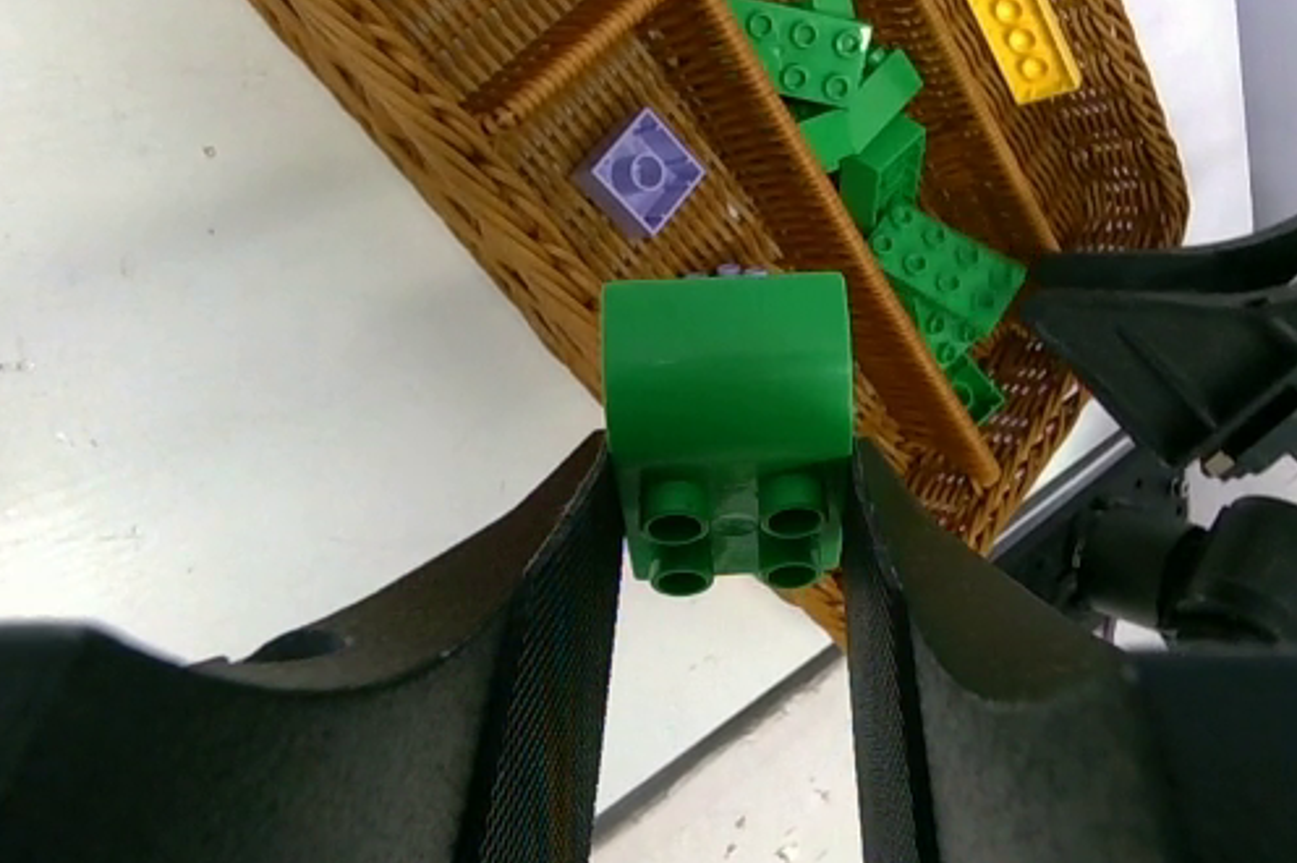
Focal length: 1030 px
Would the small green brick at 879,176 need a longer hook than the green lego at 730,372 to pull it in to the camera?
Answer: yes
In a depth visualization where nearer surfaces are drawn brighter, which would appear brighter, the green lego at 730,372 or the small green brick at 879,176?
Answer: the green lego
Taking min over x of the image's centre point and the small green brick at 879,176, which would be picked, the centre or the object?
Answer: the centre
